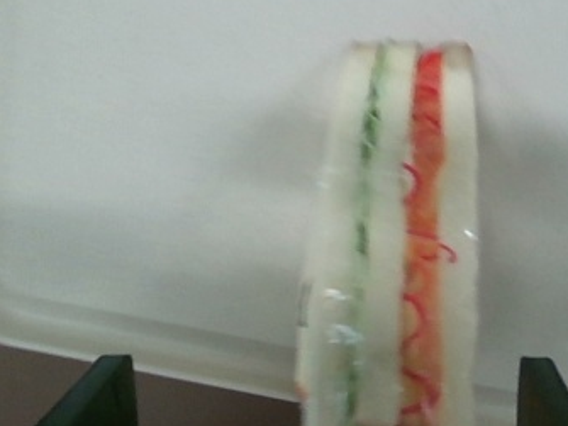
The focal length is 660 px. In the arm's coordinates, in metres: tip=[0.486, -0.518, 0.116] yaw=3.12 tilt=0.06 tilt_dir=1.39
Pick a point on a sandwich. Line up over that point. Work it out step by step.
Sandwich: at (394, 250)
Spot straight below the gripper: (344, 279)
Error right in the picture ~ 0.016 m
Error up in the picture ~ 0.007 m
Picture right, in the arm's axes = (cos(yaw), sin(yaw)) = (cos(3.12), sin(3.12)) = (-1.000, 0.022)
Picture up, in the arm's axes = (-sin(yaw), cos(yaw)) = (-0.022, -1.000)
Move = error right * picture right + error up * picture up = 0.016 * (-1.000, 0.022) + 0.007 * (-0.022, -1.000) = (-0.016, -0.007) m
Goal = tip + move = (0.486, -0.518) + (-0.016, -0.007) = (0.470, -0.525) m
Distance to move = sqrt((-0.016)**2 + (-0.007)**2) = 0.017 m
Lined up before the move (within 0.02 m)? 0.017 < 0.02, so yes
